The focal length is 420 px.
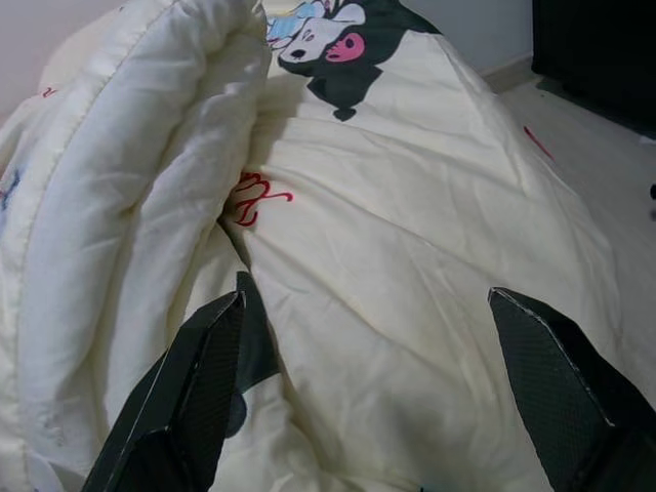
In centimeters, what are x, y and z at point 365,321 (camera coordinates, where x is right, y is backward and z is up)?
(1.9, -20.8, -3.9)

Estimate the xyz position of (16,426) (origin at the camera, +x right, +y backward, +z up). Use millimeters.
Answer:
(-115, -158, -69)

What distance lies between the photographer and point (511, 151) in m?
0.251

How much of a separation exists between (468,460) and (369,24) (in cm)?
36.6

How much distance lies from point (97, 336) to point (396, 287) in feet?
0.451

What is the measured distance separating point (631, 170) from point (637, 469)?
0.909 meters

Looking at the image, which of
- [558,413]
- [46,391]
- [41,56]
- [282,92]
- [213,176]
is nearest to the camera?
[558,413]

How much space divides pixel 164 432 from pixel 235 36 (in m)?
0.295

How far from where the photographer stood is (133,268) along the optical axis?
18.6 centimetres

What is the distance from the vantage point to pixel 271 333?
0.209 metres

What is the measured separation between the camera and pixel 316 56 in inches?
15.73

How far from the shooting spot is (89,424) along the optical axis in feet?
0.535

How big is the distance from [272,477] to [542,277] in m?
0.159

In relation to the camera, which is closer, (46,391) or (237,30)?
(46,391)

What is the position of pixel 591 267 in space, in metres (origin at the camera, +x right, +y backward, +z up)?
(0.138, -0.218, -0.013)

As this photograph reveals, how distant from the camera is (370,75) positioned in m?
0.349

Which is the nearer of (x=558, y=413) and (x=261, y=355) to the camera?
(x=558, y=413)

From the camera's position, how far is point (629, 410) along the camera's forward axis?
6.6 cm

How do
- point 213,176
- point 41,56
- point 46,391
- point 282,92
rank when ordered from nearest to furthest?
point 46,391 < point 213,176 < point 282,92 < point 41,56

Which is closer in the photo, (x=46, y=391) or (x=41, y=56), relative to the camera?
(x=46, y=391)

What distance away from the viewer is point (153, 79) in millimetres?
227

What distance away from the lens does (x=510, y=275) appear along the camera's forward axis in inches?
8.48
